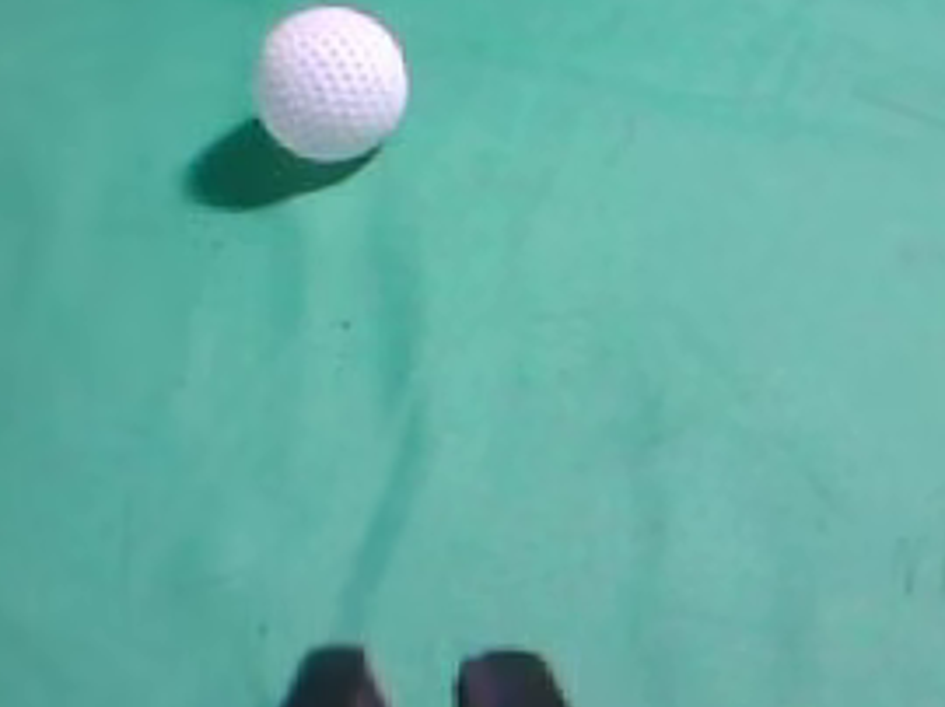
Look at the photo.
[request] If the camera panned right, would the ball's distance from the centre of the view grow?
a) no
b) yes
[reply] b)
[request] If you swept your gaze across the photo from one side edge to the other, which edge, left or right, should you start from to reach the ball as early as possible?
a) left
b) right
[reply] a)
